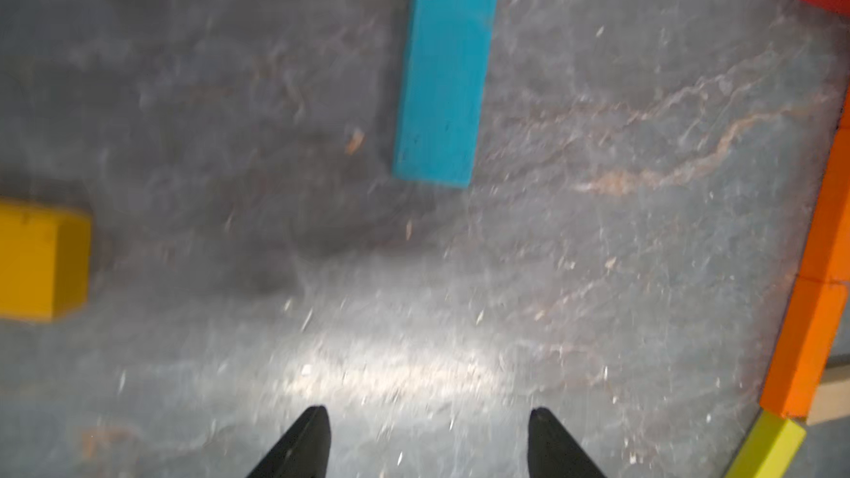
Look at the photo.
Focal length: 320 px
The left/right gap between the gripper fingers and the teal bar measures 6 mm right.
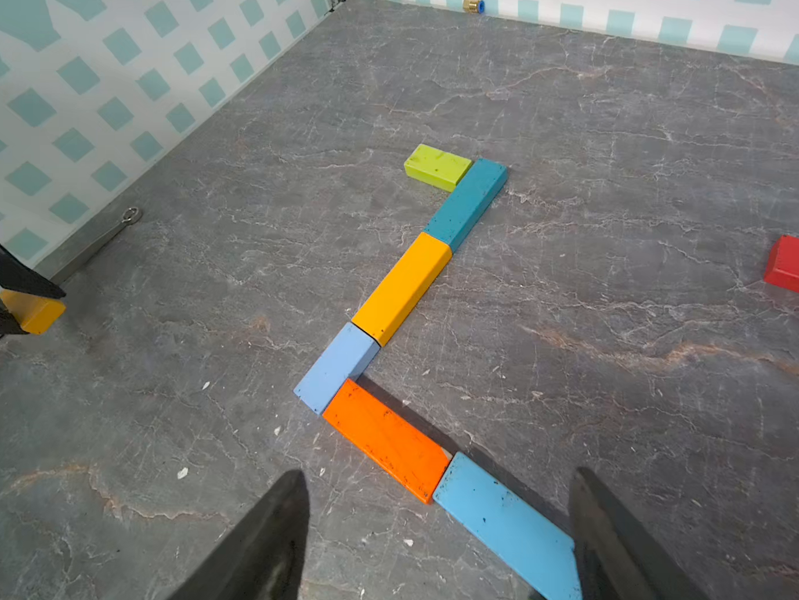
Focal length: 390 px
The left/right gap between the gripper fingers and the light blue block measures 35 mm right.
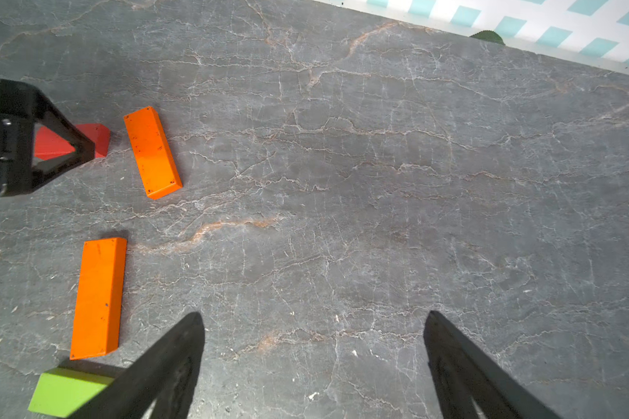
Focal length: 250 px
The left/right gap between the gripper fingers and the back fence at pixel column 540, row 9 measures 284 mm right.
